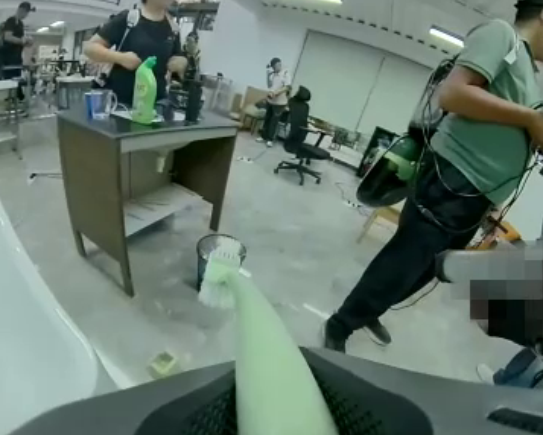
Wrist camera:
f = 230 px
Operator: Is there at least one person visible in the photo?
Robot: Yes, there is.
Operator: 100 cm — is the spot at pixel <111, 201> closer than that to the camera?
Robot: Yes.
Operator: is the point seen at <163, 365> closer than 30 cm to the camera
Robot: No.
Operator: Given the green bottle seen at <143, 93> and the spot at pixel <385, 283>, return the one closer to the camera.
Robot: The green bottle seen at <143, 93>.
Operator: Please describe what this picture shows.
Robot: The picture shows a gripper holding a pale green brush in a busy indoor workspace, with several people, a small table and scattered equipment on and around a grey floor.
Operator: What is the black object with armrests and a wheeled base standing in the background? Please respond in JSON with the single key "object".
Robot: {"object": "office chair"}
